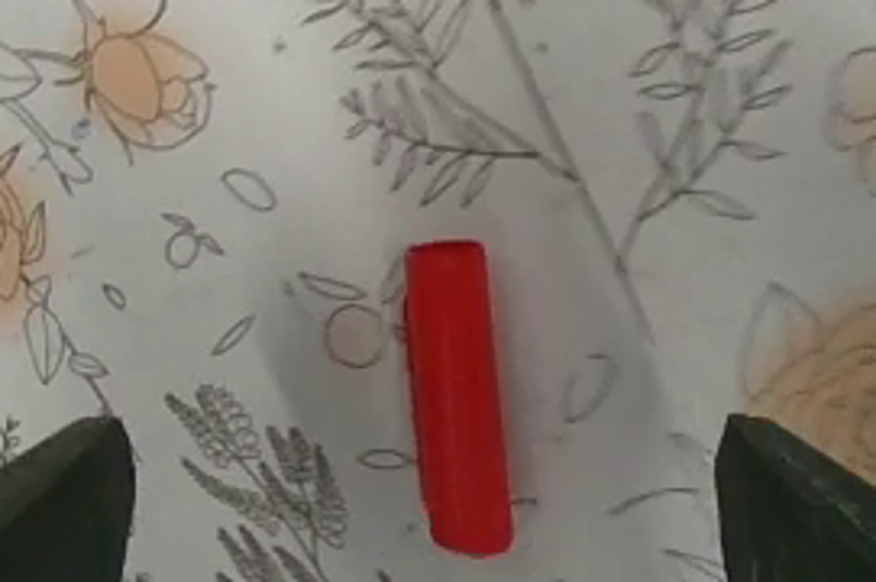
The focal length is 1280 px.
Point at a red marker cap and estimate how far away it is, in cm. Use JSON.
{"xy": [450, 347], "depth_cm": 17.1}
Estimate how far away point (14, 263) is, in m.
0.191
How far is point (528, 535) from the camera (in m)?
0.182
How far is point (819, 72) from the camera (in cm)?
16.0
